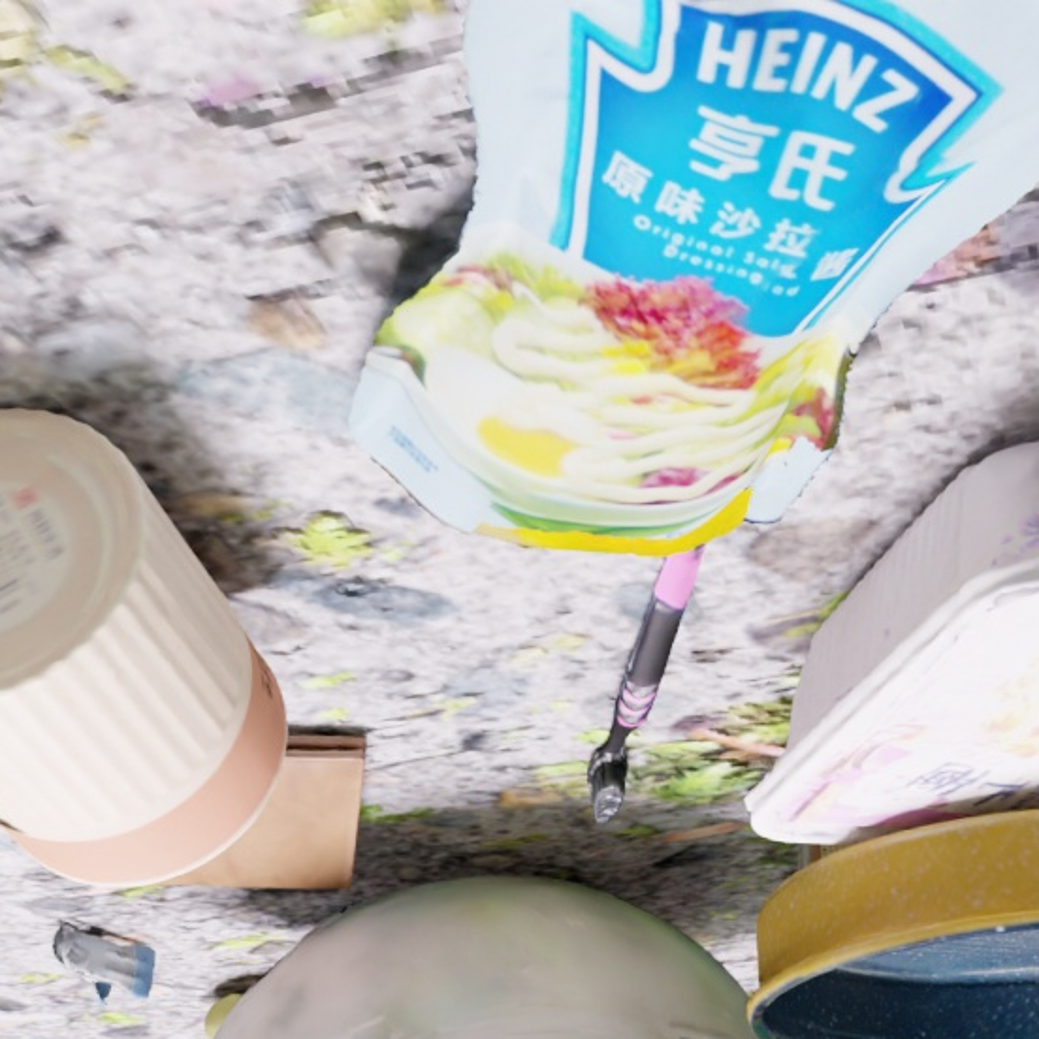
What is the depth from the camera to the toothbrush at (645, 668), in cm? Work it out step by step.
Edges: (686, 550), (594, 818)
Actual size parallel to the image plane ≈ 8.9 cm
Apparent size = √((686 − 594)² + (818 − 550)²) = 283 px
Focal length ≈ 1730 px
Depth = focal length × actual size ÷ apparent size = 1730 × 8.9 ÷ 283 = 54.4 cm
